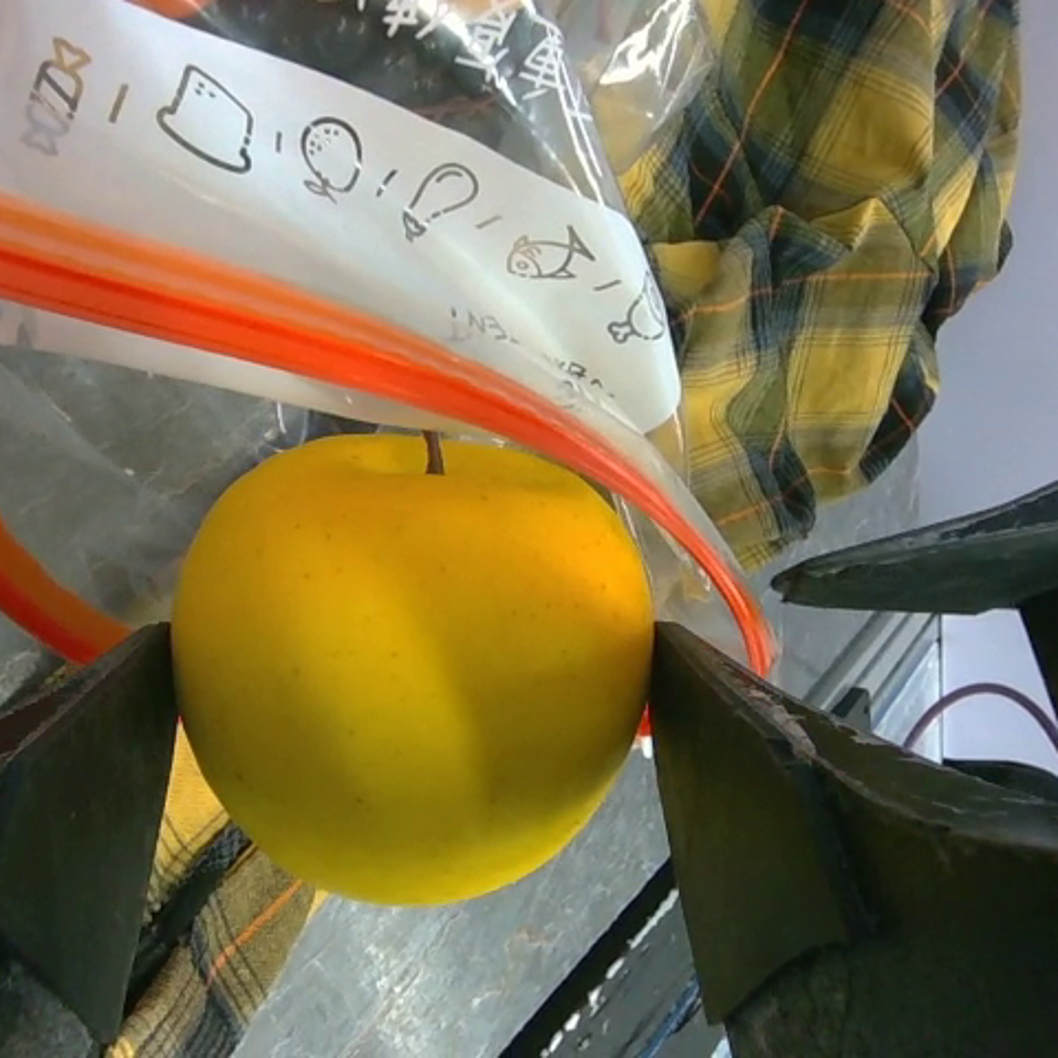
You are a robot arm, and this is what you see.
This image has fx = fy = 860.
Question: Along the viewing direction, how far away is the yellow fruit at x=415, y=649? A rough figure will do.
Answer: 4 inches

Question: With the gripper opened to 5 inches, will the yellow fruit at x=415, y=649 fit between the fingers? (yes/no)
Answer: yes

